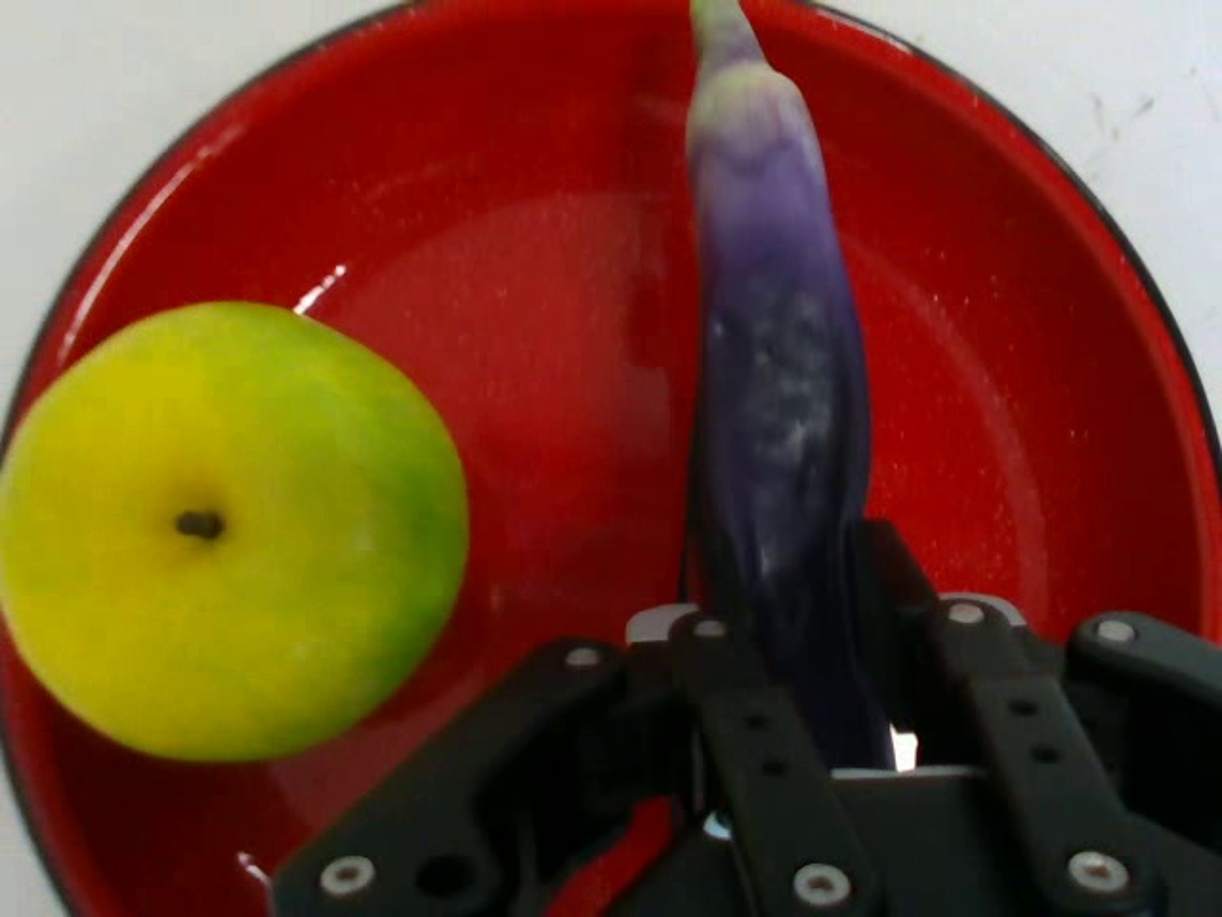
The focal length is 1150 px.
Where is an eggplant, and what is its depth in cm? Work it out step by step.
Location: (776, 419)
Edge pixels: (699, 387), (867, 377)
Size in pixels = √((867 − 699)² + (387 − 377)²) = 168 px
Physical size ≈ 2.8 cm
Depth = focal length × physical size / size in pixels = 1150 × 2.8 / 168 = 19.2 cm
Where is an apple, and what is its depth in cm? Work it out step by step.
Location: (220, 528)
Edge pixels: (233, 302), (233, 759)
Size in pixels = 759 − 302 = 457 px
Physical size ≈ 7.9 cm
Depth = focal length × physical size / size in pixels = 1150 × 7.9 / 457 = 19.9 cm
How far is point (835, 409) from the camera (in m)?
0.191
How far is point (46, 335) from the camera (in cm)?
23.0
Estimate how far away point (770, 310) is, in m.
0.193
